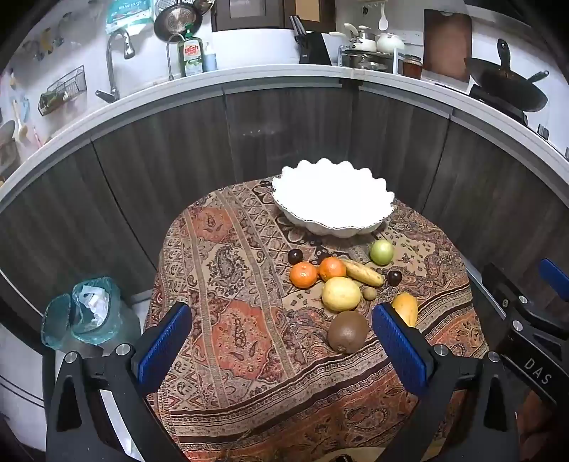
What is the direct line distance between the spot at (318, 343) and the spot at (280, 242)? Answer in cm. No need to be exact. Approximately 22 cm.
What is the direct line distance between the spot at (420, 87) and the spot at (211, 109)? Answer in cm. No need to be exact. Approximately 56 cm.
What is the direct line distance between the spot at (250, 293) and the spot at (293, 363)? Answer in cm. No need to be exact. Approximately 14 cm.
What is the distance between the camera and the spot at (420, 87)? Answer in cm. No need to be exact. Approximately 36 cm.
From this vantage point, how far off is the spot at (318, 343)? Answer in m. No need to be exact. Approximately 0.28 m.
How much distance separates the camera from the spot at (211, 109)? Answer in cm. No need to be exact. Approximately 50 cm.
